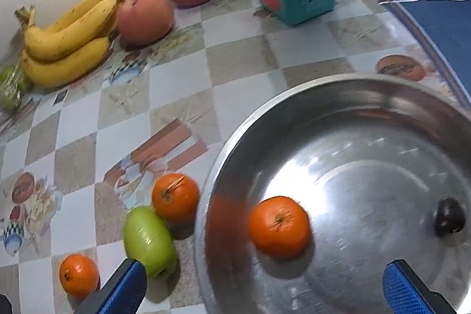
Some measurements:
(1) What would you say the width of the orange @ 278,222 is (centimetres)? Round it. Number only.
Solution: 4
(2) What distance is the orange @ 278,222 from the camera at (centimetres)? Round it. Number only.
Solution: 17
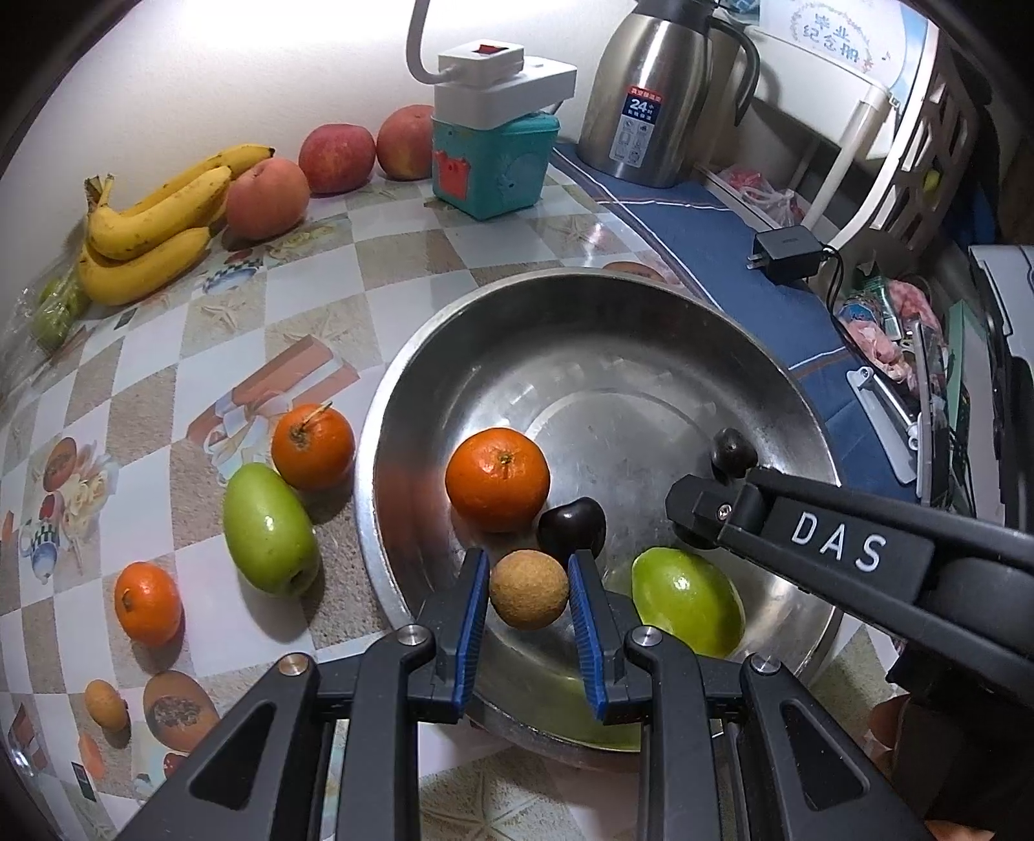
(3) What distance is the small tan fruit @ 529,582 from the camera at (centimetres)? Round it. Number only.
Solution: 11
